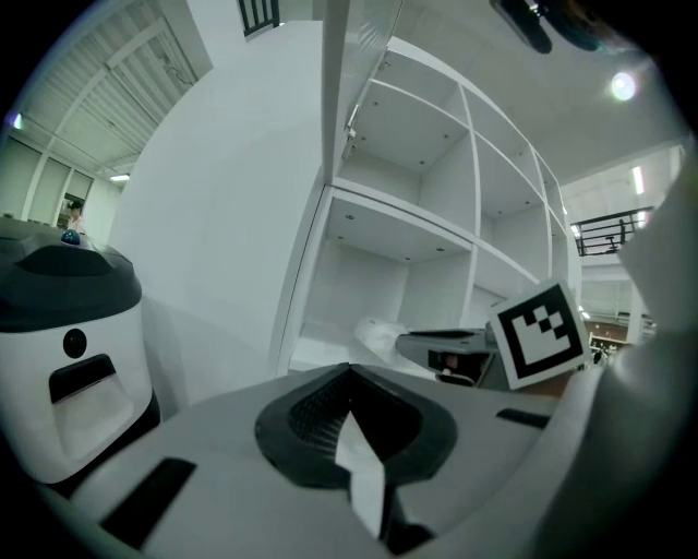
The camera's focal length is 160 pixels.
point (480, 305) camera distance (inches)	22
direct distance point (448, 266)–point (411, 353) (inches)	9
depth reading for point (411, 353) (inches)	7
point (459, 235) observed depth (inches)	10
